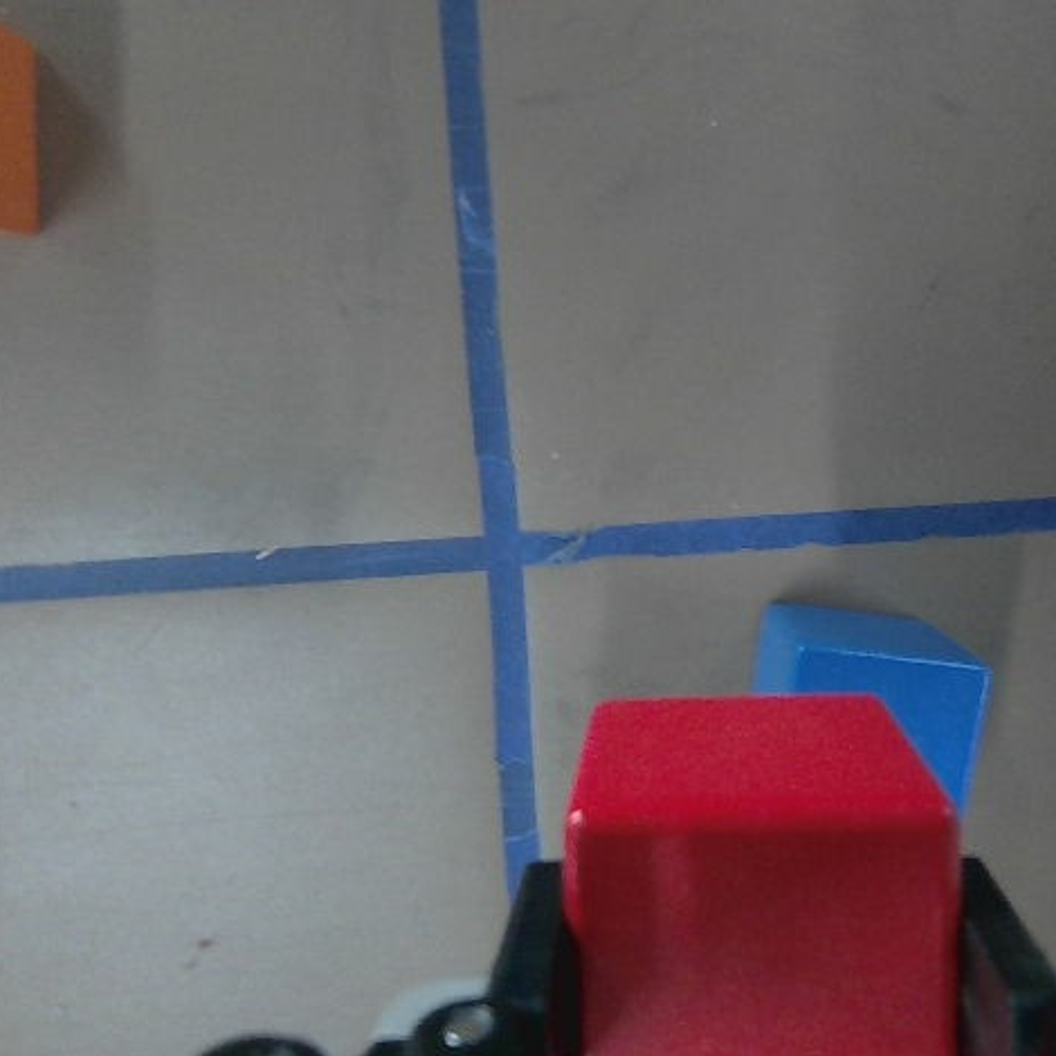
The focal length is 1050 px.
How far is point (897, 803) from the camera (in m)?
0.134
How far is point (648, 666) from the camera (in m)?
0.300
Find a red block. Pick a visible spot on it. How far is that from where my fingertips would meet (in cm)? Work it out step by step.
Where the fingertips would meet: pixel (750, 915), depth ≈ 16.0 cm
Red block: pixel (762, 843), depth ≈ 13.3 cm
Ahead = object depth - fingertip depth = 13.3 - 16.0 = -2.7 cm
Right of the fingertips ≈ 0.0 cm
Down from the fingertips ≈ -1.9 cm
Distance = √(ahead² + right² + down²) = √((-2.7)² + 0.0² + (-1.9)²) = 3.3 cm
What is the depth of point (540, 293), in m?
0.283
